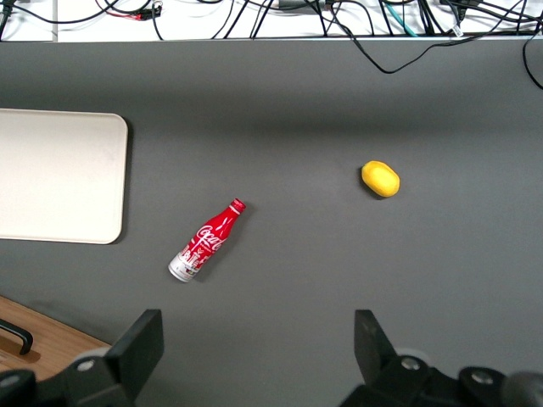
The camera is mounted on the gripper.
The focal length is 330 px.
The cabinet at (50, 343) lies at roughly 59.7 cm from the camera.
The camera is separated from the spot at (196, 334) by 66.9 cm.
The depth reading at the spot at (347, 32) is 68.2 cm.
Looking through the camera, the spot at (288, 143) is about 67.8 cm away.
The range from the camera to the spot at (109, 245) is 67.7 cm.
